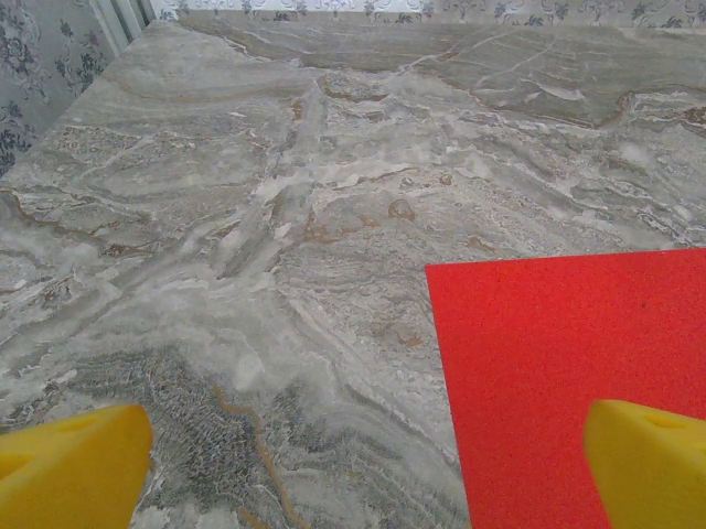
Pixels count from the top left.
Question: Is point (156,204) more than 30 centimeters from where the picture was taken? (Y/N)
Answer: N.

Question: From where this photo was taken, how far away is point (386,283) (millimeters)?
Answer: About 196 millimeters.

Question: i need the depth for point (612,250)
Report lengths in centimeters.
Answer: About 20.2 centimeters.

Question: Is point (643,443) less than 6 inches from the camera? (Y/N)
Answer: Y.

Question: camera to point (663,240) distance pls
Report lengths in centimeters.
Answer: About 20.5 centimeters.

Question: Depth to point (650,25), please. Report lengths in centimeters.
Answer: About 35.9 centimeters.

